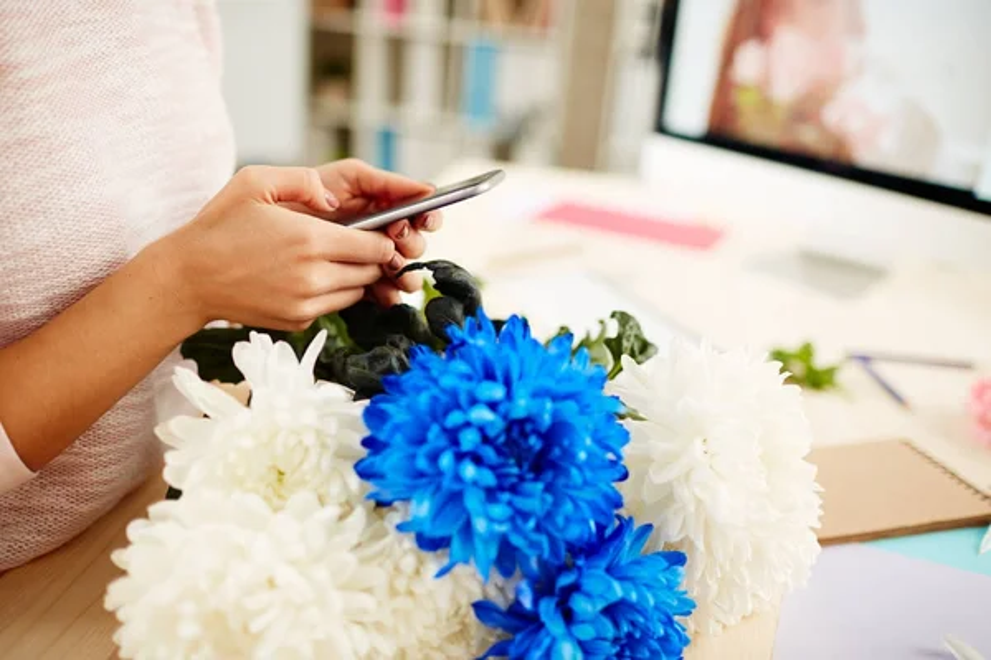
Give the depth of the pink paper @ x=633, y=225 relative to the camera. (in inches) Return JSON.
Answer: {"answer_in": 57.7}
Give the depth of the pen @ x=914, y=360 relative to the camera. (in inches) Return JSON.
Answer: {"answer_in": 45.3}
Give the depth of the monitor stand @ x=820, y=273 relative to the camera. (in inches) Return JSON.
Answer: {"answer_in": 53.3}
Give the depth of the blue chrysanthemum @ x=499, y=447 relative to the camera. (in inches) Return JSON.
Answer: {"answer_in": 25.5}
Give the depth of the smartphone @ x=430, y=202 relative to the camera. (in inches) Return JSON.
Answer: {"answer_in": 31.9}
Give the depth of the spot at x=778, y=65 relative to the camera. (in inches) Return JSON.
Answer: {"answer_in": 50.8}
